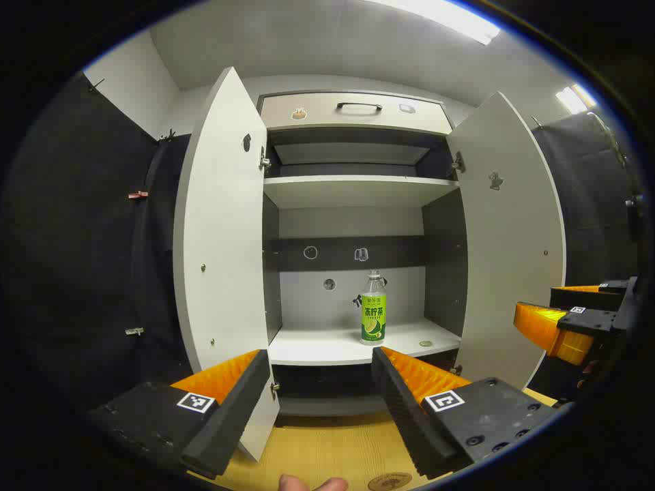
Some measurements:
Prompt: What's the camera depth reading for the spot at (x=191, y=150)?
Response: Around 17.7 cm.

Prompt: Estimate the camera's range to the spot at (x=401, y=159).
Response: Around 67.8 cm.

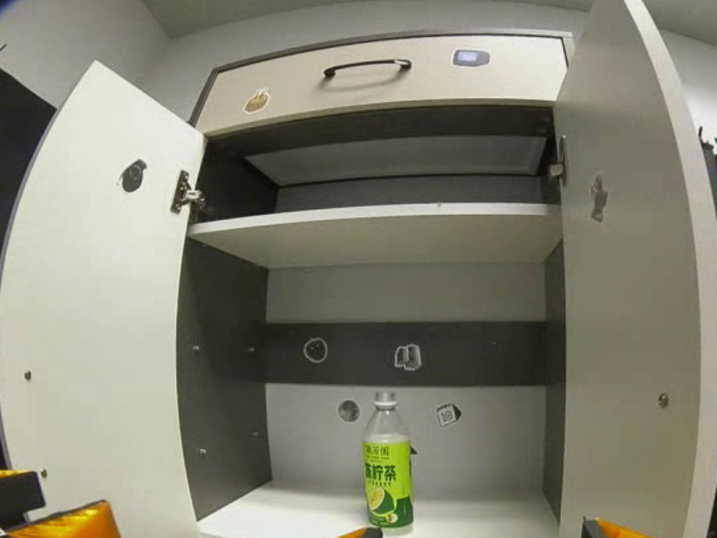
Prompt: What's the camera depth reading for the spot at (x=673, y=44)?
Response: Around 163.5 cm.

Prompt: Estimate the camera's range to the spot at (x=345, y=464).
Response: Around 69.5 cm.

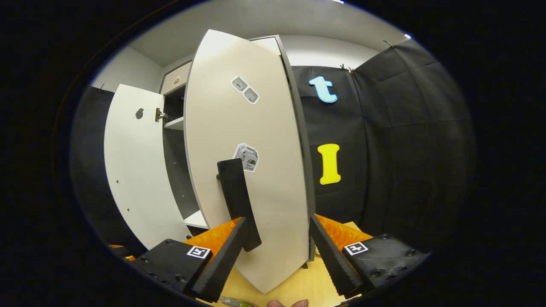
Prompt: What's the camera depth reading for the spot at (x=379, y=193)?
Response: Around 77.6 cm.

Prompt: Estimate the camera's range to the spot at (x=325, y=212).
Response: Around 93.8 cm.

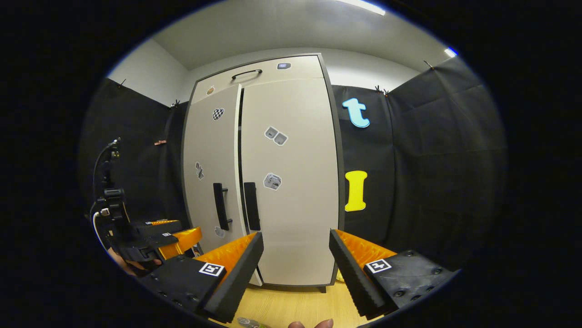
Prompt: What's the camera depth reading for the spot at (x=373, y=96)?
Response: Around 99.1 cm.

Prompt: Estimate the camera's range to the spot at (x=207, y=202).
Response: Around 39.0 cm.

